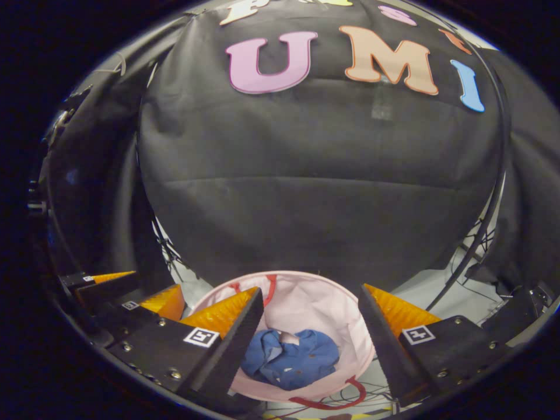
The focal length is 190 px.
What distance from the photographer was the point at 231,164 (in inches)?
20.27

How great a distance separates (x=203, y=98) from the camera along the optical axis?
453 mm

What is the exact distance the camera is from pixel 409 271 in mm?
673

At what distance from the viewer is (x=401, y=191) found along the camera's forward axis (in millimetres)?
492

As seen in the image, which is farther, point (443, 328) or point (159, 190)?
point (159, 190)

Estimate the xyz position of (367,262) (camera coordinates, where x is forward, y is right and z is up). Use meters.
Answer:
(0.630, 0.332, -0.234)

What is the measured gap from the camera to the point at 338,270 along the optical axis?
0.652 metres

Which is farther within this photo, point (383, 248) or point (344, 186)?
point (383, 248)

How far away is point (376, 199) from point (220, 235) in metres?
0.524

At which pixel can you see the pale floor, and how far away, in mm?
[448,303], 639 mm

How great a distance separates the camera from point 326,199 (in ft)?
1.733

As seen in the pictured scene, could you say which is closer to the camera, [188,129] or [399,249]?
[188,129]

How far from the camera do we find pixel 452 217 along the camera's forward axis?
512 mm

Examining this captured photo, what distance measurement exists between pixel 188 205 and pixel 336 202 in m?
0.479

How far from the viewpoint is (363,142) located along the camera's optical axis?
0.456 m

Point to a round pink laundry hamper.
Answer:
(308, 297)

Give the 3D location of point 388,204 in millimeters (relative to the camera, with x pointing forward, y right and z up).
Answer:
(517, 343, 22)

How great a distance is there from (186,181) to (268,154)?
0.276m

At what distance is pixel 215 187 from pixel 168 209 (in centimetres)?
21.9
